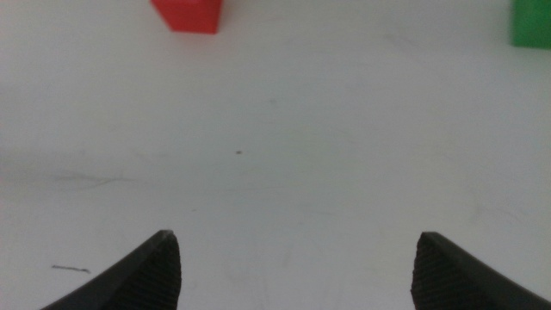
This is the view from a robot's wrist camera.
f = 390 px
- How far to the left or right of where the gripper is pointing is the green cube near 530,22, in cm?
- I'd say 20.9 centimeters to the right.
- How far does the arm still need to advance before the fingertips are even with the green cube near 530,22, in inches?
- 9.8 inches forward.
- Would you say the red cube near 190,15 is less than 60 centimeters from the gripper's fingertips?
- yep
